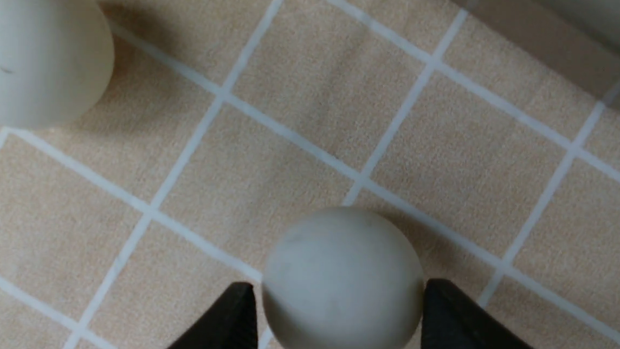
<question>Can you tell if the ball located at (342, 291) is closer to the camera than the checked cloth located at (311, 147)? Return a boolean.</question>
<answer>True</answer>
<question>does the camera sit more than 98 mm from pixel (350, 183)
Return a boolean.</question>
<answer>True</answer>
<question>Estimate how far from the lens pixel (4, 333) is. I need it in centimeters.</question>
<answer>Its depth is about 14.2 cm.</answer>
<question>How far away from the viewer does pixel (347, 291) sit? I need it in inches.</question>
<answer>Its depth is about 4.1 in.</answer>
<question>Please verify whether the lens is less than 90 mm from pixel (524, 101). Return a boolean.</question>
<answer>False</answer>
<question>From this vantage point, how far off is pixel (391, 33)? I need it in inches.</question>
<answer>It's 5.6 in away.</answer>
